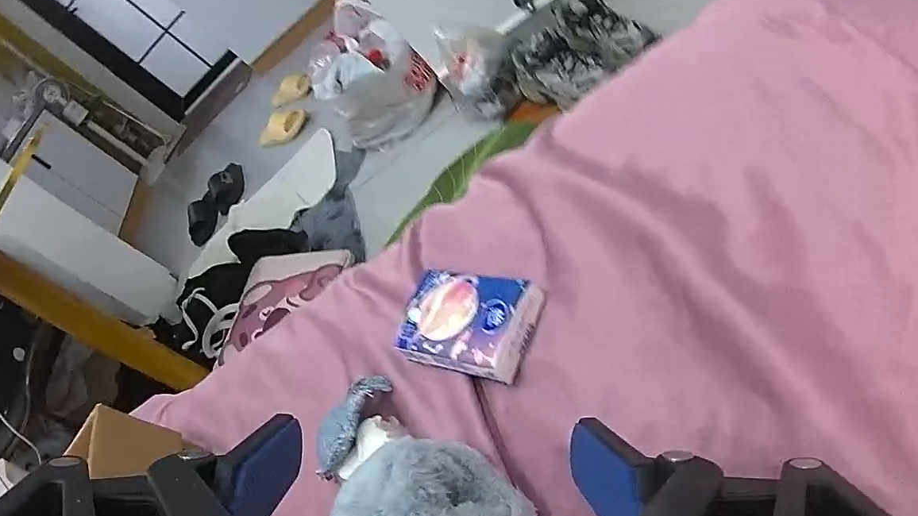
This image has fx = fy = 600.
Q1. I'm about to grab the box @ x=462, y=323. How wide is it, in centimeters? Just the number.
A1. 5.0

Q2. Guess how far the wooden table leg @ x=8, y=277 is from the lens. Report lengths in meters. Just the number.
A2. 0.848

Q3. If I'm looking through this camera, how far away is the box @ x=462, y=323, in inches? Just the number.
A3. 11.2

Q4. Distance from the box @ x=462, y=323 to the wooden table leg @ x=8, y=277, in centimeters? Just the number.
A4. 94.8

